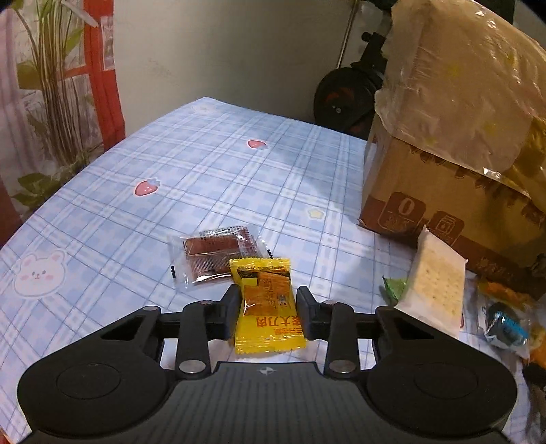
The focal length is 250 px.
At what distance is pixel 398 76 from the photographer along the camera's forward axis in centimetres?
17.0

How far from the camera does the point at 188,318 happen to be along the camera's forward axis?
0.087m

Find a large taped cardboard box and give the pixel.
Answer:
[460,136]

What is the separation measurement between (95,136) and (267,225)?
0.498m

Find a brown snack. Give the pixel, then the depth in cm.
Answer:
[214,254], 19.0 cm

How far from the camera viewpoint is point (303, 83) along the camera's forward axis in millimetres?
1220

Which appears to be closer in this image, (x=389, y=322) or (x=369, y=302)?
(x=389, y=322)

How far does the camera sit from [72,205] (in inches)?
8.22

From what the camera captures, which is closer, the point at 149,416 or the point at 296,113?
the point at 149,416

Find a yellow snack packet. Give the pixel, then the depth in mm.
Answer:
(266, 303), 145 mm

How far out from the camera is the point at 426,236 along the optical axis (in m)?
0.188

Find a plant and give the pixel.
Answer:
(55,85)

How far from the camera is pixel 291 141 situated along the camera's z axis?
13.63 inches

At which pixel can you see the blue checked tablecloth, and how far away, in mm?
(204,178), 260 mm

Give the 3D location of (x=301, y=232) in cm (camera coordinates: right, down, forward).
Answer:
(2.4, 0.1, 22.2)

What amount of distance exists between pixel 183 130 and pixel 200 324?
334 mm

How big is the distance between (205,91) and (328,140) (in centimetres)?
83.0

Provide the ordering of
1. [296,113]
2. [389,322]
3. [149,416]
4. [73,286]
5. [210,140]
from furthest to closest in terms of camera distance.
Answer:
[296,113] → [210,140] → [73,286] → [389,322] → [149,416]

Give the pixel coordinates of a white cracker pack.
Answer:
(435, 283)

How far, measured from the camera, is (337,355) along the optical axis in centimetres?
6.6

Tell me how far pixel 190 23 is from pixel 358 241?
1.020 metres

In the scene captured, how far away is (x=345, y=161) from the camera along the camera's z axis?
329mm

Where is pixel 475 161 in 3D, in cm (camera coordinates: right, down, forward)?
(15.4, -5.4, 14.6)
